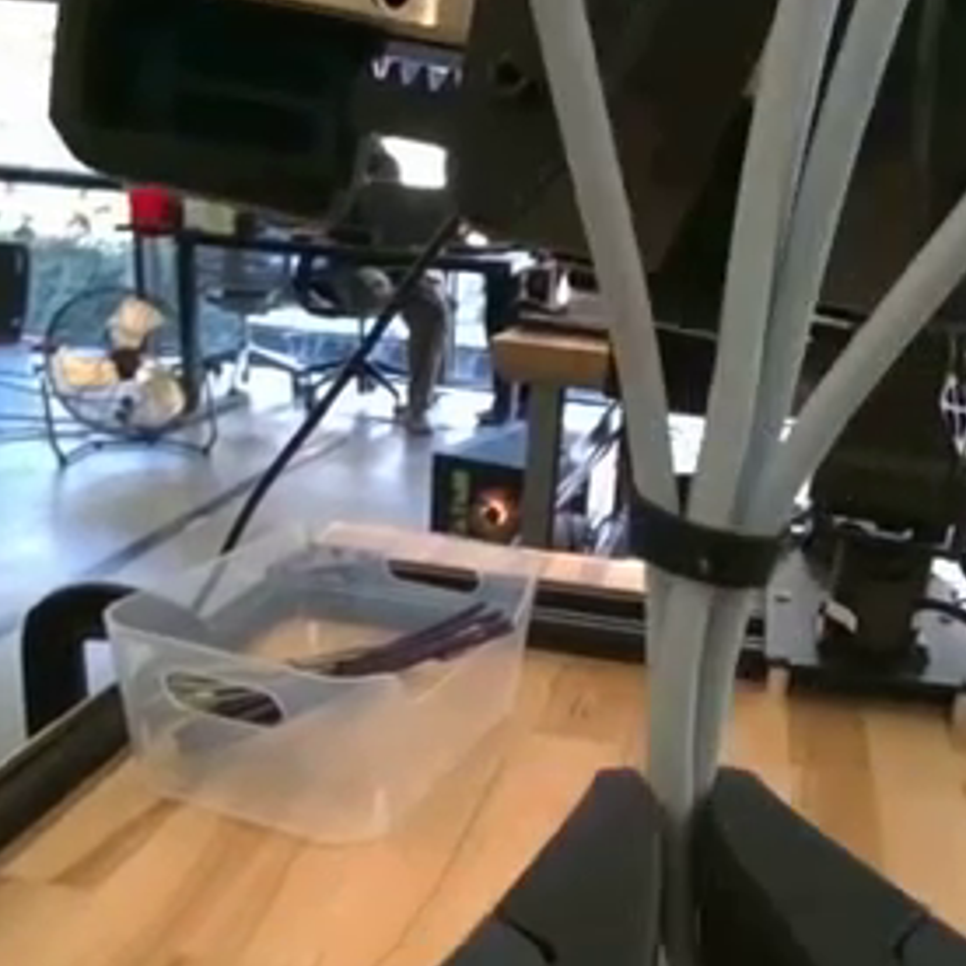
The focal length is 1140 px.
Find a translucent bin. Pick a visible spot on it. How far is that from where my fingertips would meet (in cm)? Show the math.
Where the fingertips would meet: at (679, 832), depth ≈ 11.0 cm
Translucent bin: at (306, 750), depth ≈ 47.0 cm
Forward = object depth − fingertip depth = 47.0 − 11.0 = 36.0 cm
Right of the fingertips ≈ -12.1 cm
Down from the fingertips ≈ 2.9 cm
Straight-line distance = √(forward² + right² + down²) = √(36.0² + (-12.1)² + 2.9²) = 38.1 cm
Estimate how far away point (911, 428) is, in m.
0.596
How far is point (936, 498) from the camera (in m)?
0.614
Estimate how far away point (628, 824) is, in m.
0.092
